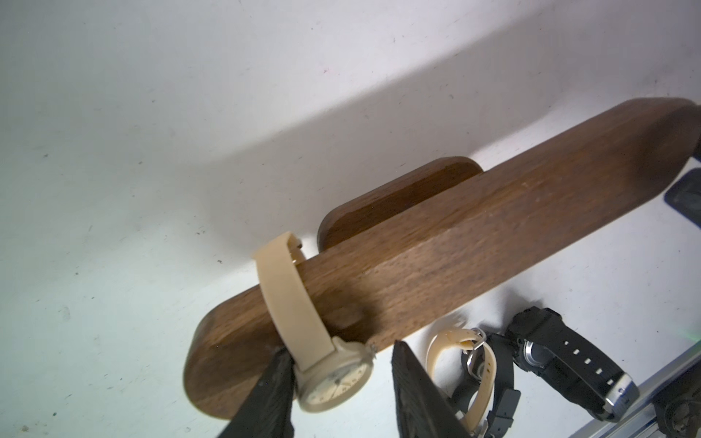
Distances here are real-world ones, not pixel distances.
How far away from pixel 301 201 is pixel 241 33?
0.326 ft

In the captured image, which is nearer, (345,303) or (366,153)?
(345,303)

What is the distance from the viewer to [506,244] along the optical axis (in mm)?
99

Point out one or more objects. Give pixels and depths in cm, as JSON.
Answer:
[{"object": "beige watch", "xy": [334, 375], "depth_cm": 8.0}]

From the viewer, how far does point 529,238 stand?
102 millimetres

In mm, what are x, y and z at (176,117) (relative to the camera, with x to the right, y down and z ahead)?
(-101, -55, 146)

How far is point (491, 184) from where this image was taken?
0.098 meters

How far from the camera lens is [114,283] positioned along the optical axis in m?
0.155

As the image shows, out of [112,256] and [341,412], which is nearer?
[112,256]

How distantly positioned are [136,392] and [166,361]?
29mm

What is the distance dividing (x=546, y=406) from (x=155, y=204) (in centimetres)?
38.3

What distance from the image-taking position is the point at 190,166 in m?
0.152

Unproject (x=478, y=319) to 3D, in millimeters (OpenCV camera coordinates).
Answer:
(116, 85, 216)

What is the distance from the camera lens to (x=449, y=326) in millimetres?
212

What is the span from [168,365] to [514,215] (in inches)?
8.83

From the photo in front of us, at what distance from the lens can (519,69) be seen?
0.181m

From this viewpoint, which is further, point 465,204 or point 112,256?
point 112,256

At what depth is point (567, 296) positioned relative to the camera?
22.8 cm
